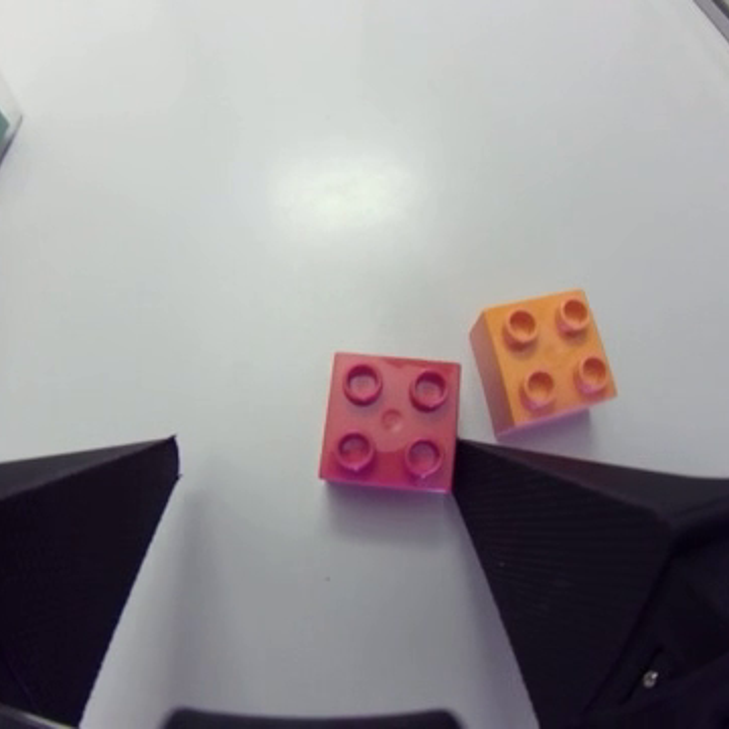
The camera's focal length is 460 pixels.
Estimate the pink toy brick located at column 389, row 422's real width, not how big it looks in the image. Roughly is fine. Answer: roughly 3 centimeters
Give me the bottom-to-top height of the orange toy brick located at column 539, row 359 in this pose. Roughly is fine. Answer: roughly 2 centimeters
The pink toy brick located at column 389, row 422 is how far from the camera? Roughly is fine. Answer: roughly 11 centimeters
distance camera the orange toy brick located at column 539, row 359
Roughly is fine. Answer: roughly 11 centimeters
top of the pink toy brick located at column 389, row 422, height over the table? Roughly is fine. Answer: roughly 2 centimeters
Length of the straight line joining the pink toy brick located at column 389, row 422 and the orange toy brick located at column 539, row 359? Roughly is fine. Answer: roughly 4 centimeters
